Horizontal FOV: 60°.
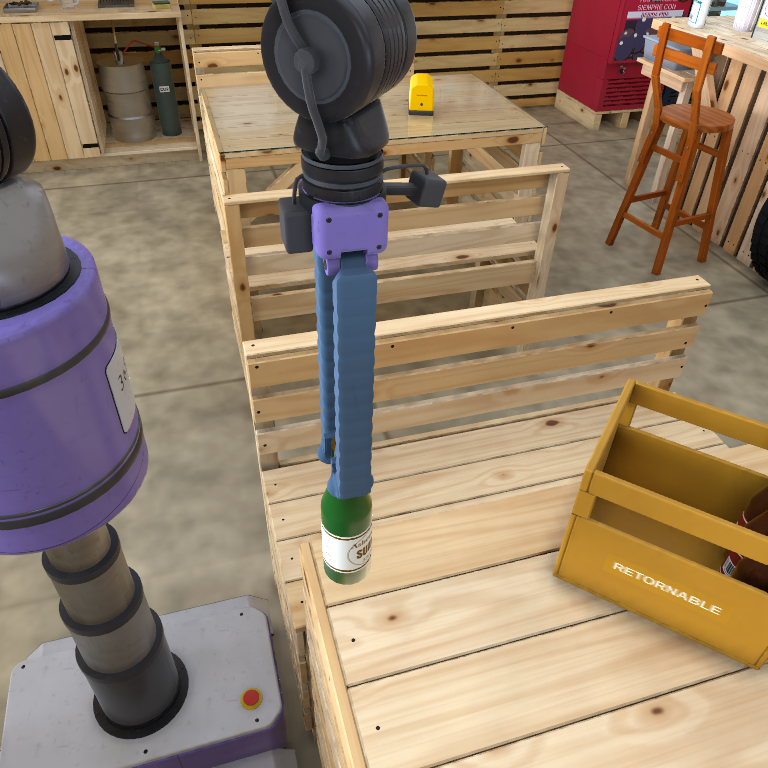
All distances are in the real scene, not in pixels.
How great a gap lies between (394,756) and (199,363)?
2115 millimetres

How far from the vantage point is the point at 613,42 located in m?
4.623

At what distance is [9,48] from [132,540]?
10.303 feet

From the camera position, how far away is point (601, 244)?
11.868 feet

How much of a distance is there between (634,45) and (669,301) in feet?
12.769

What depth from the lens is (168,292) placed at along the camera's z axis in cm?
313.3

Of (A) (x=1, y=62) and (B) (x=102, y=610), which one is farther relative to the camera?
(A) (x=1, y=62)

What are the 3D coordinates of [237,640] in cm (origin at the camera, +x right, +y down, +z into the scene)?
(-33.9, 59.3, 154.0)

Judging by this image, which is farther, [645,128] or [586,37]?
[586,37]

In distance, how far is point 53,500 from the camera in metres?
0.860

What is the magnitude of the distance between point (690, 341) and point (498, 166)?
51.56 inches

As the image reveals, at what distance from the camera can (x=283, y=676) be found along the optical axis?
1.721m

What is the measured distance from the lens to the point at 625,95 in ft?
16.436

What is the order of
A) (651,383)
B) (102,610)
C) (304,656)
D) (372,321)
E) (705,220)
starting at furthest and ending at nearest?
(705,220) > (651,383) > (304,656) > (102,610) > (372,321)

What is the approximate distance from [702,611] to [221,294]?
2.625 meters

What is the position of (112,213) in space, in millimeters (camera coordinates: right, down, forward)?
(-1532, -962, 3758)

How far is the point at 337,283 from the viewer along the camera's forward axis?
526 mm

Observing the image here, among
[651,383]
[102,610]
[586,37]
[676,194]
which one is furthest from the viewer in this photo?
[586,37]

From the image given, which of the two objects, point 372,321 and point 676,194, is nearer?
point 372,321

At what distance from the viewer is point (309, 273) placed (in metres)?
2.281

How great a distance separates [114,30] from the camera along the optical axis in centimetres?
402.1

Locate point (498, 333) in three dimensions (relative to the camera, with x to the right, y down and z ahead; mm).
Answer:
(261, -115, 1516)

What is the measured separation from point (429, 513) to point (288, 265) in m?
1.053
